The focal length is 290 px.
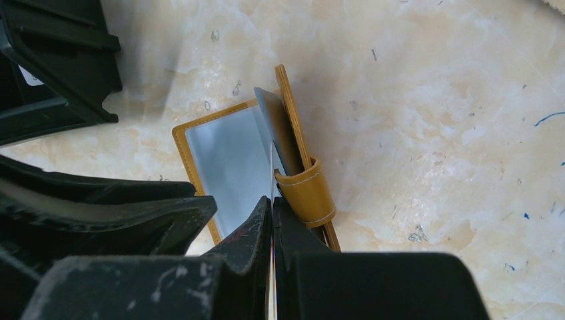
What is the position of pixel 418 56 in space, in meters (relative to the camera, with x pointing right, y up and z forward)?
(0.080, 0.062, 0.168)

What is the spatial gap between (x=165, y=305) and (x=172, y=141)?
202 mm

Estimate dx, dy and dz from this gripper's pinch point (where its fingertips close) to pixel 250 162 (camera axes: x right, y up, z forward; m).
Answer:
(-0.018, 0.020, 0.049)

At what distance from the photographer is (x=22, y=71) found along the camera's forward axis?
0.19 metres

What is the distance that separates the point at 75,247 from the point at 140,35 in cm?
16.6

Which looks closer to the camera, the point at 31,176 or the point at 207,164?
the point at 31,176

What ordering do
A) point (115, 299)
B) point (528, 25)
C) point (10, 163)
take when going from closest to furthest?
point (115, 299), point (10, 163), point (528, 25)

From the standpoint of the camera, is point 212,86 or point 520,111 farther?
point 212,86

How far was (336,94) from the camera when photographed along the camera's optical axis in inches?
7.21

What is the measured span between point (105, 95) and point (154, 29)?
0.06 meters

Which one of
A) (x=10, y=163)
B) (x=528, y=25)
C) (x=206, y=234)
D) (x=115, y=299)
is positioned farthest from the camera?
(x=206, y=234)

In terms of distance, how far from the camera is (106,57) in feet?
0.67

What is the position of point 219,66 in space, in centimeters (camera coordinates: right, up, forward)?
(-4.3, 6.6, 19.8)

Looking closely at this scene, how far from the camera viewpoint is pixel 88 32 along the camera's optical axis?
0.18 metres

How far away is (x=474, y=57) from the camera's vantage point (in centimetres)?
16.2

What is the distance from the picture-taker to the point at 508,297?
0.18 meters

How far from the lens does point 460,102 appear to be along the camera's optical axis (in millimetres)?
168

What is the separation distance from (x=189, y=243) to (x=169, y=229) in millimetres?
24

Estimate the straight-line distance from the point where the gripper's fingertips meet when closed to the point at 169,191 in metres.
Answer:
0.07

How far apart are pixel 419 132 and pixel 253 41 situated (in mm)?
121

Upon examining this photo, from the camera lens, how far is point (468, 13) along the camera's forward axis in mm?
159

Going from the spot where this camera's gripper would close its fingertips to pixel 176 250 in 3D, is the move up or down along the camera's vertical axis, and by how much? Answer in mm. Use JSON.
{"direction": "down", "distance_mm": 27}

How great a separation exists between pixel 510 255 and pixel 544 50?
12.0cm

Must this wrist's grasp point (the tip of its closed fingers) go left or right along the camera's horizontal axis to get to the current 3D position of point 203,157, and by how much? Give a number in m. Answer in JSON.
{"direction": "left", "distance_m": 0.053}

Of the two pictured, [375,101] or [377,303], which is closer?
[377,303]

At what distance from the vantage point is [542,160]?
0.16 m

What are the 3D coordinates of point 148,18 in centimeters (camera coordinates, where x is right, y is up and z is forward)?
(-9.6, 10.2, 20.3)
